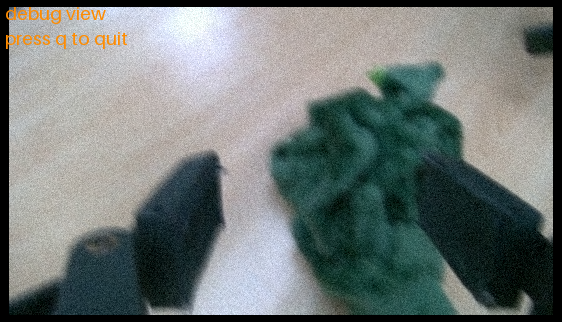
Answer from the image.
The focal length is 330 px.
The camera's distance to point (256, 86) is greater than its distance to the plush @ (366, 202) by 137mm.
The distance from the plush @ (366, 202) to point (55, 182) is 227mm.
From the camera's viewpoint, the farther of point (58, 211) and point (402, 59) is point (402, 59).
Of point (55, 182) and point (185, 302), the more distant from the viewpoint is point (55, 182).
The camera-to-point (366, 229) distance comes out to 154mm.
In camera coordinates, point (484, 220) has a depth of 72mm.
